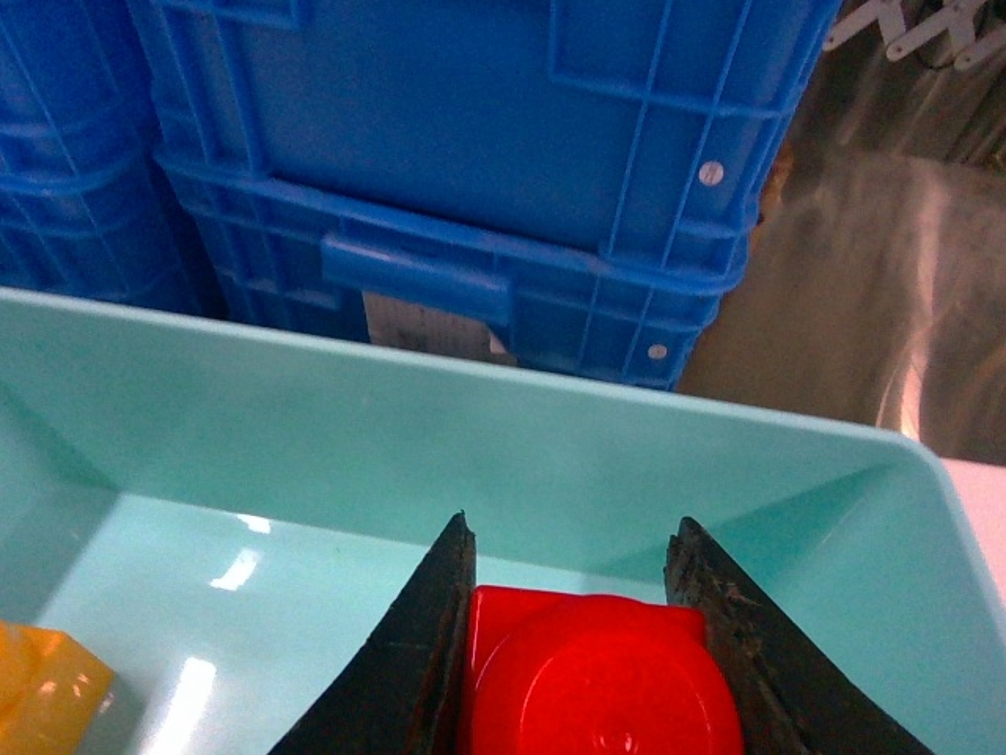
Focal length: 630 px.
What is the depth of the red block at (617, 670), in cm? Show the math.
Physical size ≈ 2.9 cm
Opposite edges: (464, 670), (720, 670)
Size in pixels = 720 − 464 = 256 px
Distance = focal length × physical size / size in pixels = 630 × 2.9 / 256 = 7.1 cm
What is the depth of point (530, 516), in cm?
22.5
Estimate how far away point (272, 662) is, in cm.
21.7
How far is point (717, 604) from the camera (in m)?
0.077
